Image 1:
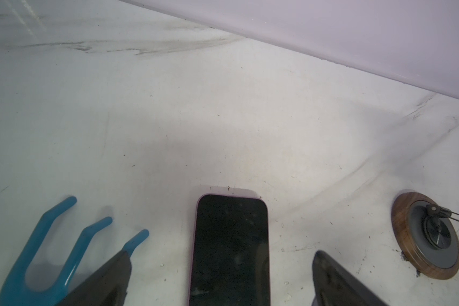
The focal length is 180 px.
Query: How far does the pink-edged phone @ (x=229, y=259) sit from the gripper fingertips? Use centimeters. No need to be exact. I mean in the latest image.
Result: About 7 centimeters.
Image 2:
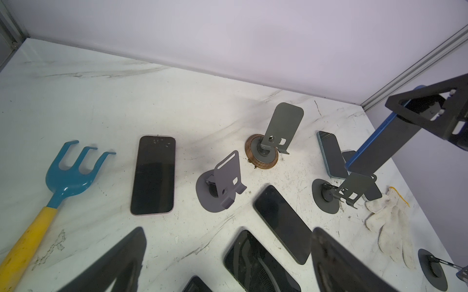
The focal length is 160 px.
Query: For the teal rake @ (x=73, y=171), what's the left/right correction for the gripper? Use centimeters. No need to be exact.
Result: 26 centimeters left.
